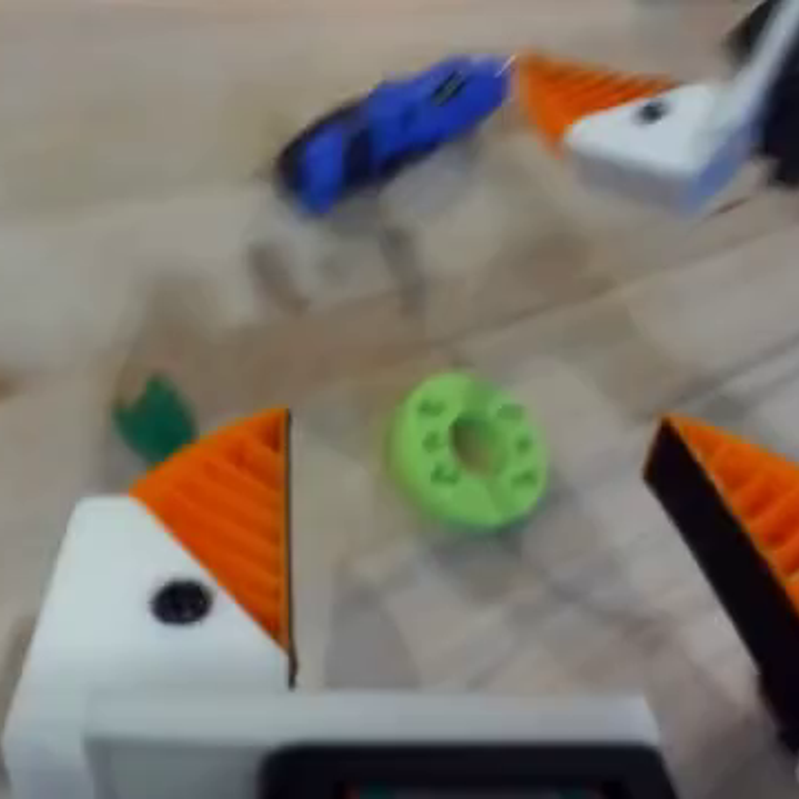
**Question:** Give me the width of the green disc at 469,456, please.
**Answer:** 9.0 cm

